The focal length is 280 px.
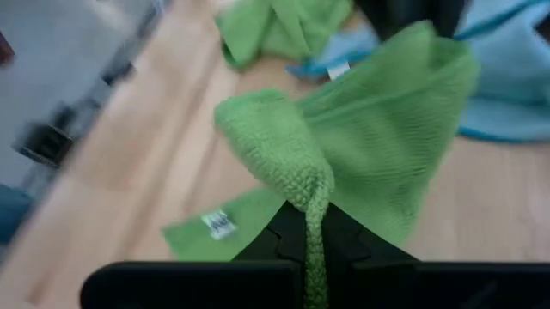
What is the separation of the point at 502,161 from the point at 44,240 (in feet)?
1.556

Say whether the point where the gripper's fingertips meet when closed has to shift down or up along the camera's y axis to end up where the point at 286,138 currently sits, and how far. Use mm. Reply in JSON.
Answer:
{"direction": "up", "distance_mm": 25}

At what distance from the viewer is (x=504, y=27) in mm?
219

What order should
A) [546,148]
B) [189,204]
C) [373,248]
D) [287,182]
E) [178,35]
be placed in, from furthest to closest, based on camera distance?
[178,35], [189,204], [546,148], [287,182], [373,248]

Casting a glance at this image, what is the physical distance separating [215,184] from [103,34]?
1.567 feet

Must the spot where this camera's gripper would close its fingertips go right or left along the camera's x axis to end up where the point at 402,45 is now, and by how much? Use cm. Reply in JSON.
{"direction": "right", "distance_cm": 4.7}

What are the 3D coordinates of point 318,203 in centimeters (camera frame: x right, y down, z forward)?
(1.4, 1.6, 9.1)

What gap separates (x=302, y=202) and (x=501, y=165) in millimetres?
214

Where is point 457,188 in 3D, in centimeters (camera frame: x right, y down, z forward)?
(14.6, 2.6, 22.1)

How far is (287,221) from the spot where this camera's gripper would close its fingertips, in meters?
0.032

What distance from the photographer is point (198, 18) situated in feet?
1.557

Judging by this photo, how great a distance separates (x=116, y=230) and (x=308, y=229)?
288 millimetres

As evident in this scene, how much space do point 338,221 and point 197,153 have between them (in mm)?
266

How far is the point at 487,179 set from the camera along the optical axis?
0.217 metres

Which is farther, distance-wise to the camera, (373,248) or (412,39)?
(412,39)

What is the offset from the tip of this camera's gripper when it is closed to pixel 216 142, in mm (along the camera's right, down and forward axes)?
(-78, -35, 212)

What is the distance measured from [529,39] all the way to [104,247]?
422 mm

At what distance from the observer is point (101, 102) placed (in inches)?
17.06

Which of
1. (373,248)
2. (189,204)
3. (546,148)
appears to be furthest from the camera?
(189,204)

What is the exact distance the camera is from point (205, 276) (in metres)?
0.035

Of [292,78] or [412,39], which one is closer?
[412,39]

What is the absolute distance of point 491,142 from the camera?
9.07 inches

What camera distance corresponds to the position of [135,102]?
40.7 cm

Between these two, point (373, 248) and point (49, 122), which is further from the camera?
point (49, 122)

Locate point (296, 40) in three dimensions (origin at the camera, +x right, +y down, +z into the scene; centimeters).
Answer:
(2.6, -13.6, 32.8)

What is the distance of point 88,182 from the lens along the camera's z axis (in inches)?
13.85

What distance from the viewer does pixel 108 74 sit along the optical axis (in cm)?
45.7
